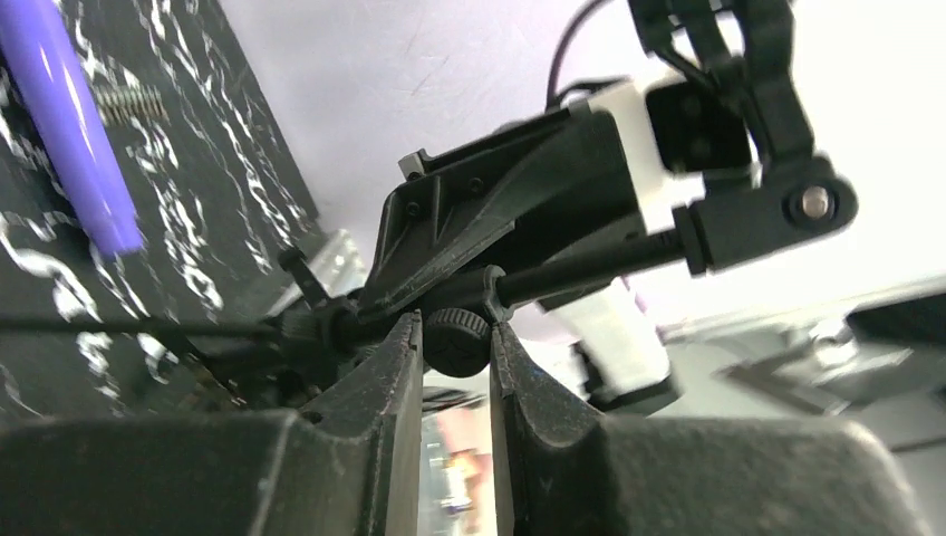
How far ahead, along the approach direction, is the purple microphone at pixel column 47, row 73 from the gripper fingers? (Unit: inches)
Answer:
7.4 in
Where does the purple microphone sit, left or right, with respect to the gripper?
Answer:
left
